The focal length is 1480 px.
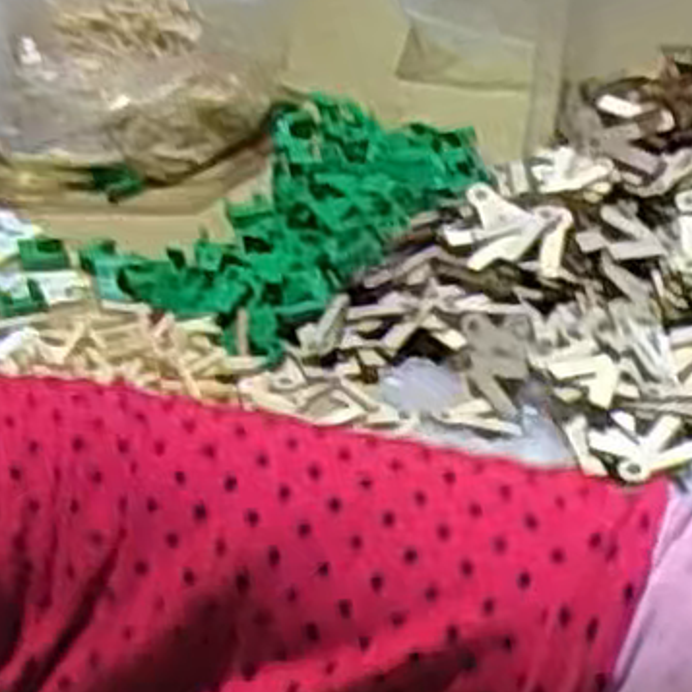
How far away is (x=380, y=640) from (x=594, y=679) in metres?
0.046

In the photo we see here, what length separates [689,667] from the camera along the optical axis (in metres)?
0.303

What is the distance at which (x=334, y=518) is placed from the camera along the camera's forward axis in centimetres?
32.0

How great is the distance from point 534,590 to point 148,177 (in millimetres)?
600

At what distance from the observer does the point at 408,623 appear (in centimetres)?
31.1

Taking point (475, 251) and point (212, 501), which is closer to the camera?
point (212, 501)

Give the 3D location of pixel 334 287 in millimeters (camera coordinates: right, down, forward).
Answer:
(-6, -29, 744)

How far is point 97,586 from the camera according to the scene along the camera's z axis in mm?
320

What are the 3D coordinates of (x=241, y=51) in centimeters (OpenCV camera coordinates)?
(-6.8, -19.0, 97.2)

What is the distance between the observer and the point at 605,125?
0.844 metres

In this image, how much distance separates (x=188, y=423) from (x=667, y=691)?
0.119 metres

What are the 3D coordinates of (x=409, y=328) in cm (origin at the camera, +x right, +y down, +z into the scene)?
(3.1, -0.8, 71.8)

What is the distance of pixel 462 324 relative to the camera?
2.328 ft

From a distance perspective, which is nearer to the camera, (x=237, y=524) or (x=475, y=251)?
(x=237, y=524)

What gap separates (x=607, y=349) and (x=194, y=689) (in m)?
0.406

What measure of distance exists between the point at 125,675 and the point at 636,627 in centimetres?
11.1

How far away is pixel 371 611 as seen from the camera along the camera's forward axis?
313 millimetres

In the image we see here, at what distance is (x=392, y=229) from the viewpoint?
78.4 centimetres

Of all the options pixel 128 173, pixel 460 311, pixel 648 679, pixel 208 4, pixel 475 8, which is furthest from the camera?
pixel 475 8

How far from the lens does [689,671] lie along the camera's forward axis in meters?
0.303

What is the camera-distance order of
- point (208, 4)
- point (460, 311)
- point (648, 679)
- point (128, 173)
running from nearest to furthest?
point (648, 679) < point (460, 311) < point (128, 173) < point (208, 4)

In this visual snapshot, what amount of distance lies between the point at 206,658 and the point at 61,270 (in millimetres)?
488

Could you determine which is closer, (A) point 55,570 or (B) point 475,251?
(A) point 55,570
